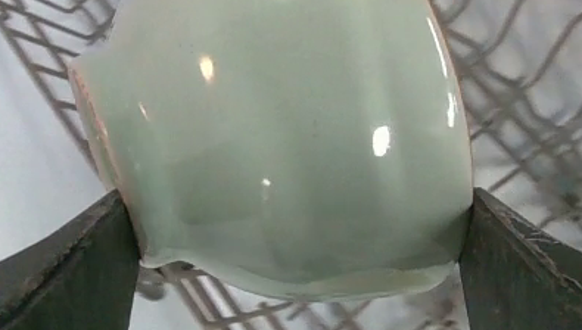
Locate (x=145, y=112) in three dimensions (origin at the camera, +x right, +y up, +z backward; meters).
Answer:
(-0.028, 0.010, -0.123)

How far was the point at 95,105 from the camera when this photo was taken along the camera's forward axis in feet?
0.415

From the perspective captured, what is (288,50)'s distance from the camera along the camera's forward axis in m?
0.116

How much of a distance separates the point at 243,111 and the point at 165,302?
320mm

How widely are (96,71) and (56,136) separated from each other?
35.4cm

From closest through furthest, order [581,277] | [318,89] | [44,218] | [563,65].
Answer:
[581,277] < [318,89] < [563,65] < [44,218]

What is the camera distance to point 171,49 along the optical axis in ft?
0.399

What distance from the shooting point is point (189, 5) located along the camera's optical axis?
12.2 centimetres

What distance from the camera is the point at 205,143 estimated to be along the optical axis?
12.0 cm

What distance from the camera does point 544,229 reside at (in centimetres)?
32.8

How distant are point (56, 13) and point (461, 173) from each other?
416 millimetres

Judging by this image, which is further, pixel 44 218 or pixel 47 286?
pixel 44 218

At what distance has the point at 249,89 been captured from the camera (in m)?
0.117

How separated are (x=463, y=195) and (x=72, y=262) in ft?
0.244

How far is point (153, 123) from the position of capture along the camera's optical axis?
123 mm

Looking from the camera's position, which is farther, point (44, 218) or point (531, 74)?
point (44, 218)

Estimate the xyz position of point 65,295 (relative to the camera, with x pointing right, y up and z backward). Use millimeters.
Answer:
(-33, -19, -96)

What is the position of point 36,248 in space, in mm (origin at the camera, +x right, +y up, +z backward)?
(-42, -13, -106)

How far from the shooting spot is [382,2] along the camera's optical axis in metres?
0.115

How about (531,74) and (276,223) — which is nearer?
(276,223)

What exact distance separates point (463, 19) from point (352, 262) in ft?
0.867

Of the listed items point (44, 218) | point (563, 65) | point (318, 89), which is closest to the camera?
point (318, 89)

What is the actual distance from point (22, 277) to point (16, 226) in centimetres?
40.5
